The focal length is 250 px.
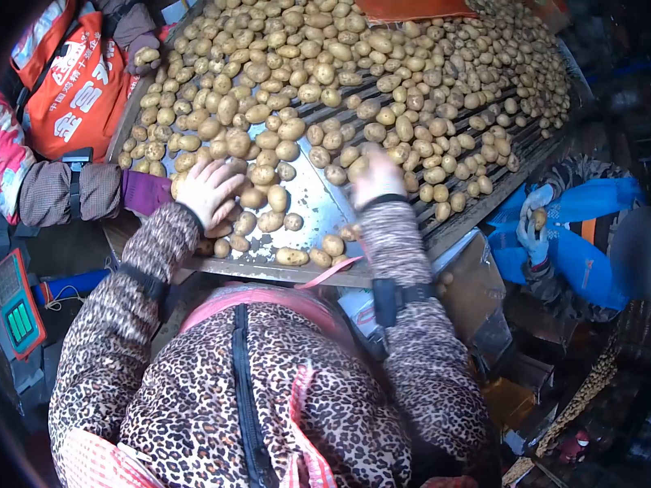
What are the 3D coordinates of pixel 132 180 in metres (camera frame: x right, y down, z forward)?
(-0.355, -0.116, 0.347)

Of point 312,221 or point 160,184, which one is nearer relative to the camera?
point 160,184

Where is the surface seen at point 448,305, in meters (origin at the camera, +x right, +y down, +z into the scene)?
(0.403, 0.203, 0.737)

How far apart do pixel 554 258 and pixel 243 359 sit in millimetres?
739

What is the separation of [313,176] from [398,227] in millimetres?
243

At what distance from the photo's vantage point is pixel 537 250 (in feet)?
1.56

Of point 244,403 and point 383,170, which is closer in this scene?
point 244,403

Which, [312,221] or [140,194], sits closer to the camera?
[140,194]

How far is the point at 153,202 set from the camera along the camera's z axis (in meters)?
0.39

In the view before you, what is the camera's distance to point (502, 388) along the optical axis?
1105 millimetres

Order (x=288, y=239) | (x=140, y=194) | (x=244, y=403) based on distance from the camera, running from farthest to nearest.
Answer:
(x=288, y=239), (x=140, y=194), (x=244, y=403)

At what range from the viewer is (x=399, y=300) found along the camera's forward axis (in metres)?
0.33

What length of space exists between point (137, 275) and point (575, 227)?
91.7cm

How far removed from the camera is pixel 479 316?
0.60 meters

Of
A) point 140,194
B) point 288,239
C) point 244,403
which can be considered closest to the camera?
point 244,403

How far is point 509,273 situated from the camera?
2.315ft

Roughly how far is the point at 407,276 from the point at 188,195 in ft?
1.23

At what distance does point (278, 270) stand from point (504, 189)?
61.9 centimetres

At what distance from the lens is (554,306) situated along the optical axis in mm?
500

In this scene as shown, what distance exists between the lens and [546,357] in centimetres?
113.5

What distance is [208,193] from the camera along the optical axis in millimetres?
381

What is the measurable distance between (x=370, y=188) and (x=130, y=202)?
434 millimetres

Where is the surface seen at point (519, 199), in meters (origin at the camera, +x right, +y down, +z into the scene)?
(0.612, -0.145, 0.612)
